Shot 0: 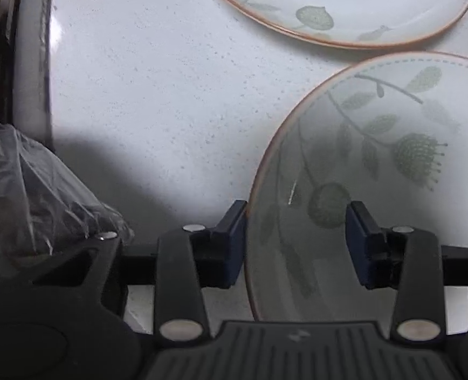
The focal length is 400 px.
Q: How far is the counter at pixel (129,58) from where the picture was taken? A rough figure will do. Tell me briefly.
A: Estimated at 21 cm.
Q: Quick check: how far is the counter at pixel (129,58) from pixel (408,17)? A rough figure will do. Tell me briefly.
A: Close to 17 cm.
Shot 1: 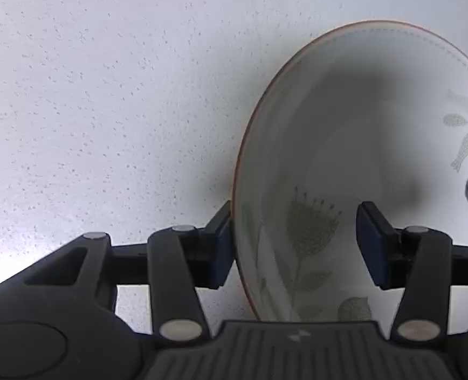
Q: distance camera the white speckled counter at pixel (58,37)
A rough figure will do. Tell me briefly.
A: I'd estimate 22 cm.
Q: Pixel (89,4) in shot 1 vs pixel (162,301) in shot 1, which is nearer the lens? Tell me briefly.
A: Going with pixel (162,301) in shot 1.
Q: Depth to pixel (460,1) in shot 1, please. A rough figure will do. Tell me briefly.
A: It's about 28 cm away.
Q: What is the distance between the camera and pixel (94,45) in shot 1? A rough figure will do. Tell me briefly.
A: Estimated at 23 cm.
